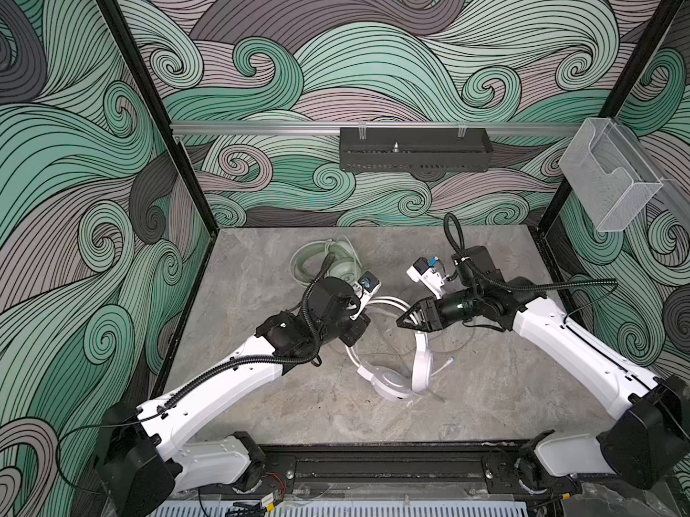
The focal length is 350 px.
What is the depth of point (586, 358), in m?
0.468
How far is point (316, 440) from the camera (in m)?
0.798
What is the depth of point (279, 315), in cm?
55.8
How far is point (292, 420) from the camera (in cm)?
82.7
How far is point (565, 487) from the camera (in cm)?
73.0
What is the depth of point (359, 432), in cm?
81.2
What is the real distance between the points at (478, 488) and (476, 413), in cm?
15.5
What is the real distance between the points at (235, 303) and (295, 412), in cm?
38.2
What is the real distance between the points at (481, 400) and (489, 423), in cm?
5.4
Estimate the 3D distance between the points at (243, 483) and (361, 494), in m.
0.248
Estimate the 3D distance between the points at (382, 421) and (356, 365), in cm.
18.6
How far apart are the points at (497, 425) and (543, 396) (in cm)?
14.6
